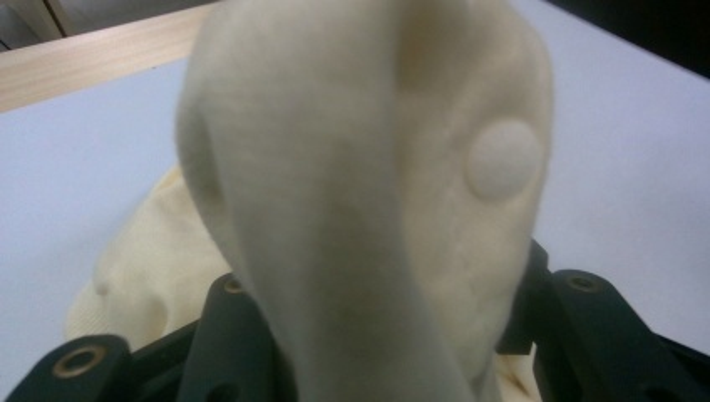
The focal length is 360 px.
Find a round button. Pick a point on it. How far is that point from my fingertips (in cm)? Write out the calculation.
Where the fingertips would meet: at (386, 225), depth ≈ 11.4 cm
Round button: at (504, 158), depth ≈ 5.7 cm
Ahead = object depth − fingertip depth = 5.7 − 11.4 = -5.7 cm
Right of the fingertips ≈ 1.4 cm
Down from the fingertips ≈ -1.4 cm
Total distance = √(ahead² + right² + down²) = √((-5.7)² + 1.4² + (-1.4)²) = 6.0 cm
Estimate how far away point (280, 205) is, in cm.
4.8
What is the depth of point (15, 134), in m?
0.199
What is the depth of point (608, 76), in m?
0.332
